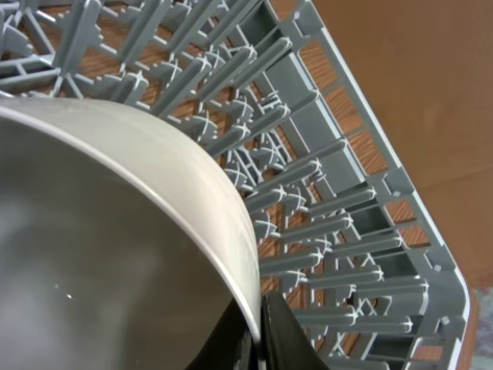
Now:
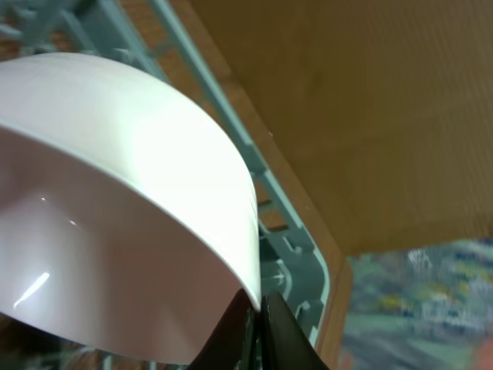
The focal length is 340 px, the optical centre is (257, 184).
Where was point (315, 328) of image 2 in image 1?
[458, 345]
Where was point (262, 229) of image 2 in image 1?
[402, 245]
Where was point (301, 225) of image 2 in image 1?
[443, 244]
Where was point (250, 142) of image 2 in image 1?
[400, 165]
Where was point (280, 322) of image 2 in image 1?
on the gripper
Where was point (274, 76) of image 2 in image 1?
[405, 108]
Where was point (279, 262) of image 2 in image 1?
[417, 277]
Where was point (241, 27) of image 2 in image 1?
[376, 66]
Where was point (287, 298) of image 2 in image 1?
[425, 312]
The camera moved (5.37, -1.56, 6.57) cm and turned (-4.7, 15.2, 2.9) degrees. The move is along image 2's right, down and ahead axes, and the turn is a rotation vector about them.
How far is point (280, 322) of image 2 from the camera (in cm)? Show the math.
In image 1: it moves with the camera, so can't triangulate
Depth ≈ 7.2 cm
